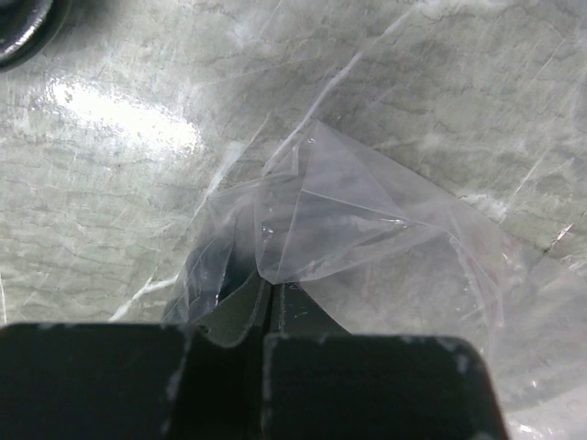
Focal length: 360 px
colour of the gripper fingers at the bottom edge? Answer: black
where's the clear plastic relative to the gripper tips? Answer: The clear plastic is right at the gripper tips and spreads out to the right of them.
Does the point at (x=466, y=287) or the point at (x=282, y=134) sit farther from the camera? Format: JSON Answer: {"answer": "point at (x=466, y=287)"}
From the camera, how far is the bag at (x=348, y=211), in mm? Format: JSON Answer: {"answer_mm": 145}
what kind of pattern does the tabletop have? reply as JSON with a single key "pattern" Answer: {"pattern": "marble-like veins"}
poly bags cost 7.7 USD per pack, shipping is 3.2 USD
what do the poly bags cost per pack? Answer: The poly bags cost 7.7 USD per pack.
